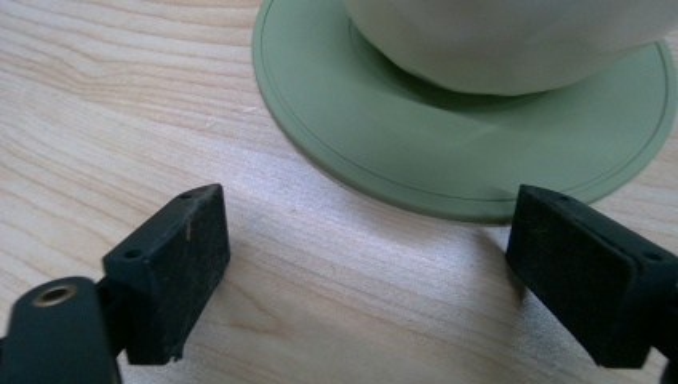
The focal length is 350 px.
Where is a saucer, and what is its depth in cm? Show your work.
Position in the image: (448, 152)
Opposite edges: (261, 93), (664, 143)
Size in the image = sqrt((664 - 261)^2 + (143 - 93)^2) = 406 px
Physical size ≈ 13.6 cm
Distance = focal length * physical size / size in the image = 350 * 13.6 / 406 = 11.7 cm
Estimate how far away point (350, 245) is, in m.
0.101
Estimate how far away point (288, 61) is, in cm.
13.0
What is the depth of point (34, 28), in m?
0.146
